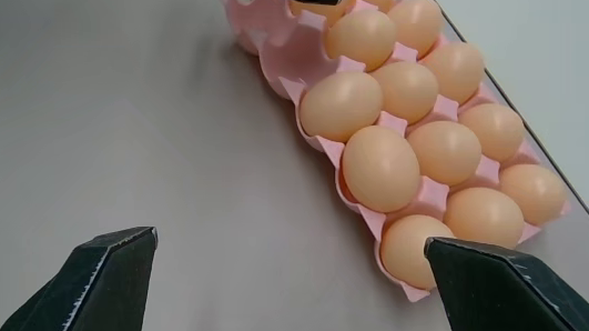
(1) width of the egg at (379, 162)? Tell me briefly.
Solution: Best guess: 3.8 centimetres.
